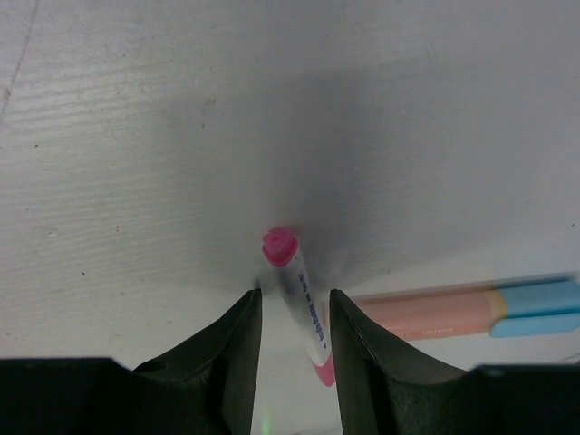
Measured from the camera, the farther of point (157, 285) and the worktop at pixel (136, 136) is point (157, 285).
Measured from the camera, the farther of point (83, 198) and point (203, 251) is point (203, 251).
Measured from the camera, the farther of point (113, 27) and point (265, 205) is point (265, 205).
Measured from the camera, the farther of point (73, 232) and point (367, 105) is point (73, 232).
Point (203, 251) lies at a distance from the worktop at pixel (136, 136) of about 5.0cm.
The actual distance between point (367, 105) and point (113, 27) is close to 6.4cm.
